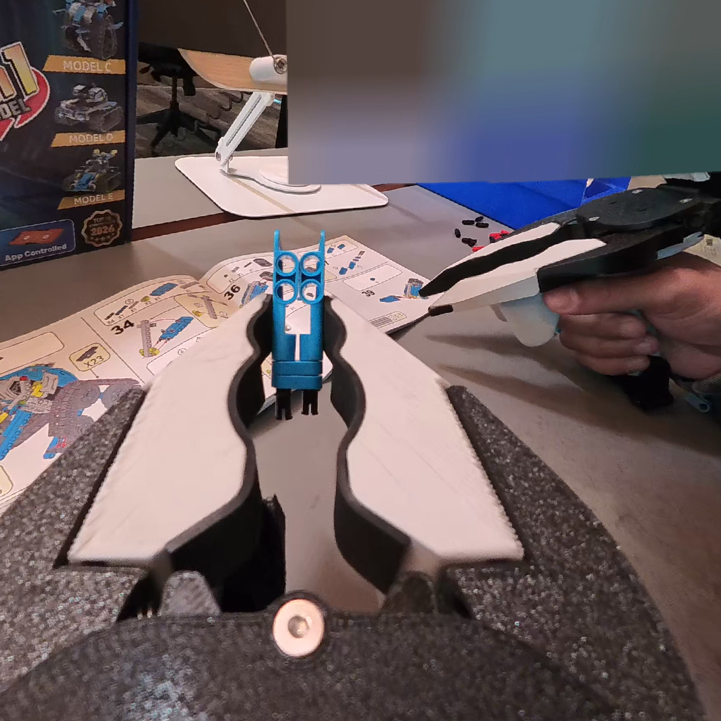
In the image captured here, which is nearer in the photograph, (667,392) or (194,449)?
(194,449)

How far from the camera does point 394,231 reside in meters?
0.486

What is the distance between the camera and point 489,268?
1.038 ft

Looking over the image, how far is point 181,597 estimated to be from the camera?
0.185ft

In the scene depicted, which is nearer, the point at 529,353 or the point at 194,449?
the point at 194,449

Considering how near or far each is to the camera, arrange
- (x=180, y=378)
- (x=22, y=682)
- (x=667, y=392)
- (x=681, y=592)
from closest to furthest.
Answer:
(x=22, y=682) < (x=180, y=378) < (x=681, y=592) < (x=667, y=392)

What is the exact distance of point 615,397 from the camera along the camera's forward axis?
344mm

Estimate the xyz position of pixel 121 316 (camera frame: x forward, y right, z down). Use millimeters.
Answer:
(249, -145, -27)

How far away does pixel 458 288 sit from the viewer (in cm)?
28.8

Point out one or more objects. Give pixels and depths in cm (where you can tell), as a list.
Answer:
- open instruction booklet (97, 344): 23.3 cm
- blue bin (519, 196)

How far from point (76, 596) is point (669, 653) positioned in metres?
0.074

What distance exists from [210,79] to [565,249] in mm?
280

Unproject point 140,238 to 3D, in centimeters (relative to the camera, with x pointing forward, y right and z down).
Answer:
(34.2, -18.4, -10.2)

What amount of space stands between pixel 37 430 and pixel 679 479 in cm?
35.3

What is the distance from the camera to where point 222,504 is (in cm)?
6.9

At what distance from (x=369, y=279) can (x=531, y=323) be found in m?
0.141

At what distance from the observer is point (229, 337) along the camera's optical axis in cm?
10.8

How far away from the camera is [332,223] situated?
462 millimetres
